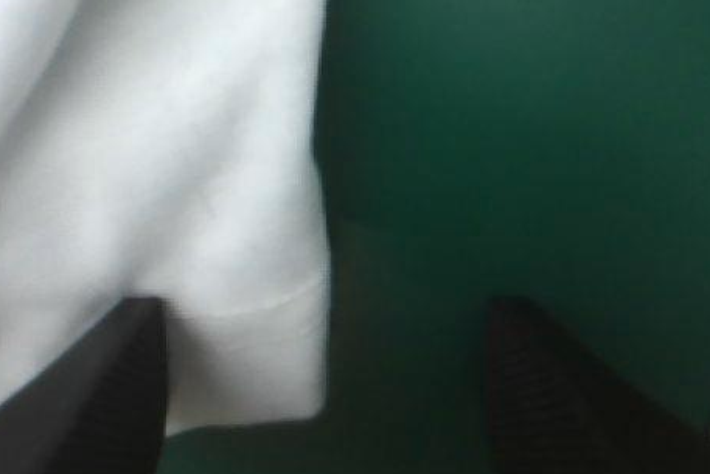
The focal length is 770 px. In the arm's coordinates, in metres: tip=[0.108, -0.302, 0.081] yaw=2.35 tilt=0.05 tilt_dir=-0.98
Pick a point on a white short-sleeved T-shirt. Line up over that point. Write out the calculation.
White short-sleeved T-shirt: at (69, 94)
Where the gripper would land: (334, 344)
Error right in the picture ≈ -0.036 m
Error up in the picture ≈ 0.041 m
Picture right, in the arm's axes = (cos(yaw), sin(yaw)) = (cos(2.35), sin(2.35)) = (-0.703, 0.711)
Picture up, in the arm's axes = (-sin(yaw), cos(yaw)) = (-0.711, -0.703)
Move = error right × picture right + error up × picture up = -0.036 × (-0.703, 0.711) + 0.041 × (-0.711, -0.703) = (-0.004, -0.054) m
New position = tip + move = (0.108, -0.302) + (-0.004, -0.054) = (0.104, -0.356) m
Length of the move = √((-0.004)² + (-0.054)²) = 0.054 m
Lined up before the move (within 0.02 m)? 0.054 ≥ 0.02, so no
